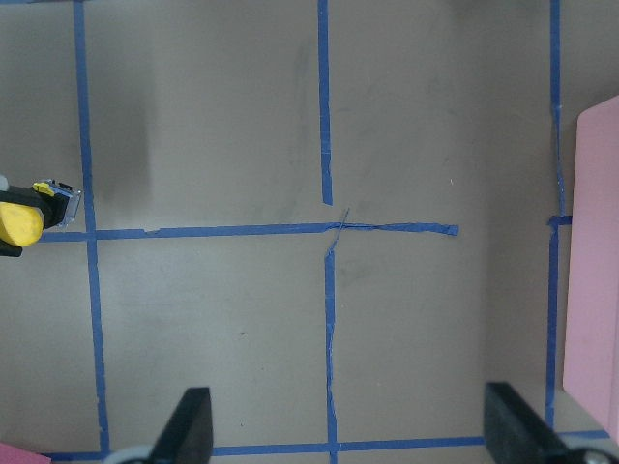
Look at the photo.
> What is the distance between the camera and the point at (593, 401) in cm?
42.0
> Let me check the distance from the point at (355, 205) to the point at (115, 199). I need it in cm.
24.4
> The point at (194, 22) is how far from the camera in cm?
44.3
> At what distance from the camera does the point at (515, 273) appear in cm?
46.8
> the camera and the point at (64, 102) more than 80 centimetres apart?
no
> Looking at this photo, what's the depth of the point at (355, 205) in cm?
46.0
> Estimate depth: the point at (5, 362). I need it in cm.
46.7
